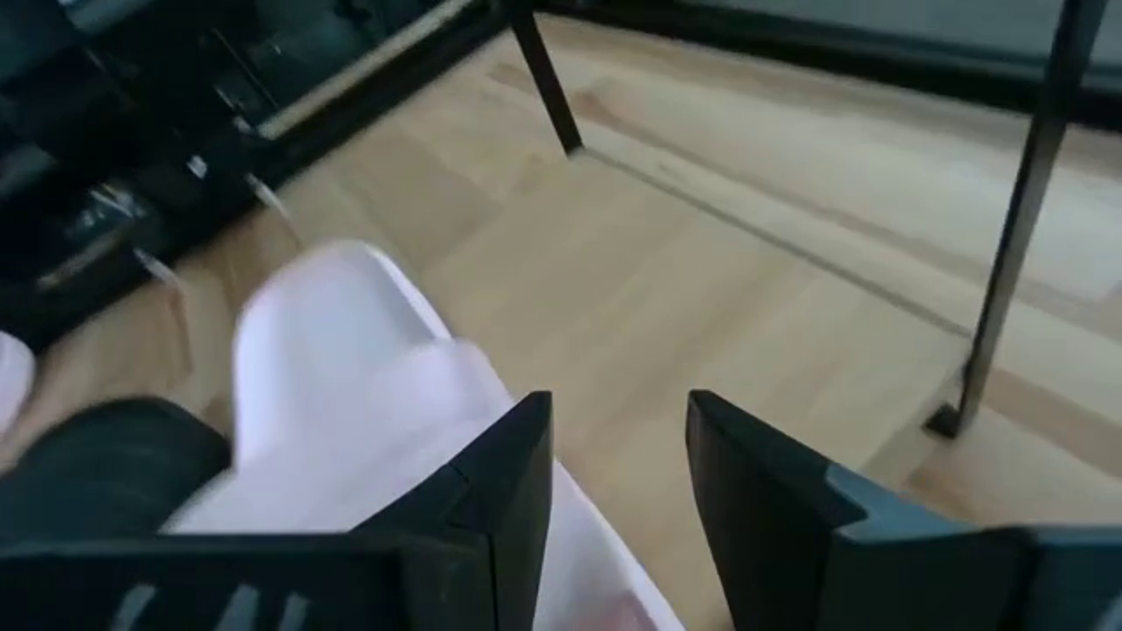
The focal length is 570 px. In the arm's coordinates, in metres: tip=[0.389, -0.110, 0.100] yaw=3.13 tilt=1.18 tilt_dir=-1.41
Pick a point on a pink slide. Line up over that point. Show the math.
Pink slide: pixel (318, 344)
Spot straight below the gripper: (730, 601)
Gap right in the picture: about -0.127 m
Gap up in the picture: about 0.082 m
Picture right, in the arm's axes = (cos(yaw), sin(yaw)) = (cos(3.13), sin(3.13)) = (-1.000, 0.012)
Picture up, in the arm's axes = (-sin(yaw), cos(yaw)) = (-0.012, -1.000)
Move = gap right * picture right + gap up * picture up = -0.127 * (-1.000, 0.012) + 0.082 * (-0.012, -1.000) = (0.126, -0.084) m
New position = tip + move = (0.389, -0.110) + (0.126, -0.084) = (0.515, -0.194) m
Length of the move = sqrt(0.126^2 + (-0.084)^2) = 0.151 m
Lined up to begin with (within 0.02 m)? 0.151 >= 0.02, so no
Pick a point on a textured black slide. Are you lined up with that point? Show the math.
Textured black slide: pixel (99, 482)
Spot straight below the gripper: (730, 601)
Gap right in the picture: about -0.203 m
Gap up in the picture: about 0.036 m
Picture right, in the arm's axes = (cos(yaw), sin(yaw)) = (cos(3.13), sin(3.13)) = (-1.000, 0.012)
Picture up, in the arm's axes = (-sin(yaw), cos(yaw)) = (-0.012, -1.000)
Move = gap right * picture right + gap up * picture up = -0.203 * (-1.000, 0.012) + 0.036 * (-0.012, -1.000) = (0.203, -0.038) m
New position = tip + move = (0.389, -0.110) + (0.203, -0.038) = (0.592, -0.148) m
Length of the move = sqrt(0.203^2 + (-0.038)^2) = 0.207 m
Lined up (within 0.02 m)? 0.207 >= 0.02, so no
